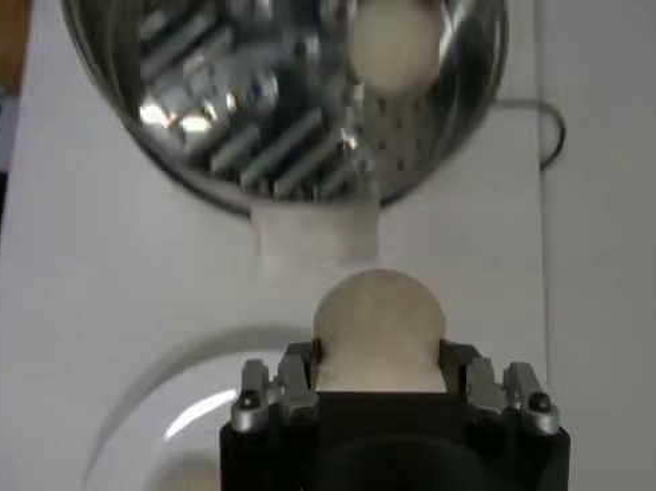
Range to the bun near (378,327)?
228 millimeters
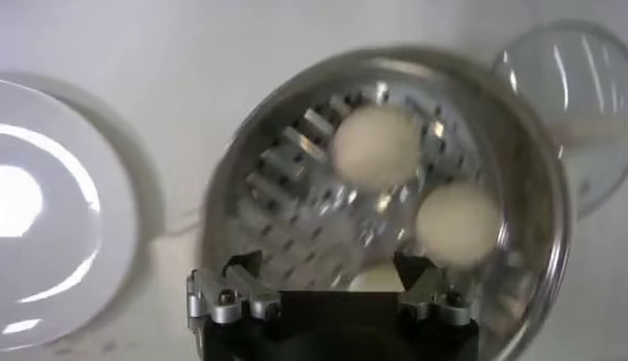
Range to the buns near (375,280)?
316 millimeters
